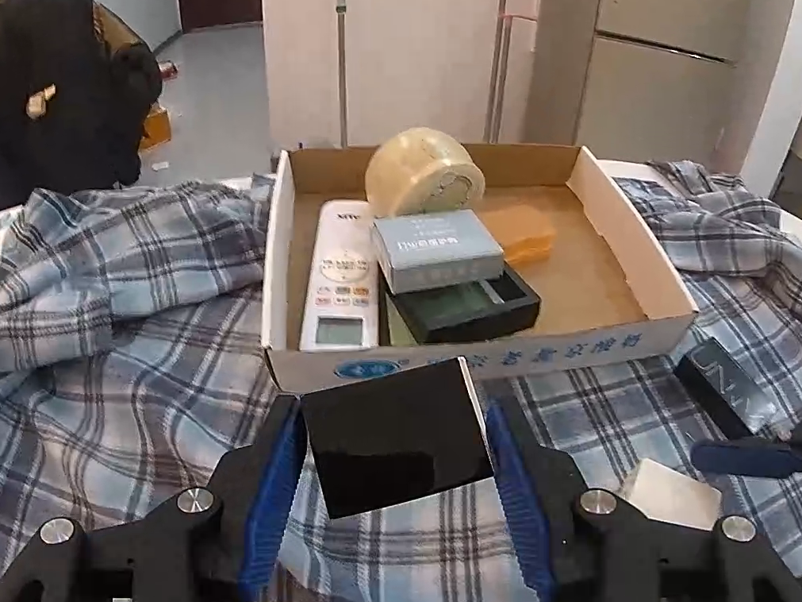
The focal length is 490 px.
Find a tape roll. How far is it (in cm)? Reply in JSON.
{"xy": [425, 175], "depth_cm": 28.3}
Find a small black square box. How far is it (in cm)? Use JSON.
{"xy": [397, 441], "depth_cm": 11.2}
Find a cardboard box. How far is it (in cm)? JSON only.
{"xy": [635, 254], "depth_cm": 30.6}
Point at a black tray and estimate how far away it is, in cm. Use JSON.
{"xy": [469, 302], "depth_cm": 25.7}
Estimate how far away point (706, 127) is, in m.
1.265
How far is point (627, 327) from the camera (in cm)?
23.9
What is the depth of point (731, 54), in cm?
108.6
